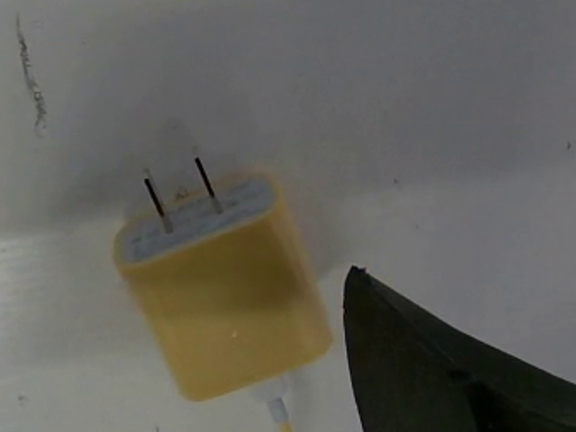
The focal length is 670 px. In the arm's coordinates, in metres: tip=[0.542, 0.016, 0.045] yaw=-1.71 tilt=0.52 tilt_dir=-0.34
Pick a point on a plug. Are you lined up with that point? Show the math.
Plug: pixel (216, 272)
Going straight down, the gripper lands at: (166, 284)
Offset right in the image ≈ 0.012 m
Offset up in the image ≈ 0.003 m
Image right, in the arm's axes = (cos(yaw), sin(yaw)) = (cos(-1.71), sin(-1.71)) = (-0.139, -0.990)
Image up, in the arm's axes = (-sin(yaw), cos(yaw)) = (0.990, -0.139)
Move = offset right × image right + offset up × image up = 0.012 × (-0.139, -0.990) + 0.003 × (0.990, -0.139) = (0.001, -0.012) m
Target = tip + move = (0.542, 0.016) + (0.001, -0.012) = (0.543, 0.004) m
Distance to move = √(0.001² + (-0.012)²) = 0.012 m
Lined up (within 0.02 m)? 0.012 < 0.02, so yes
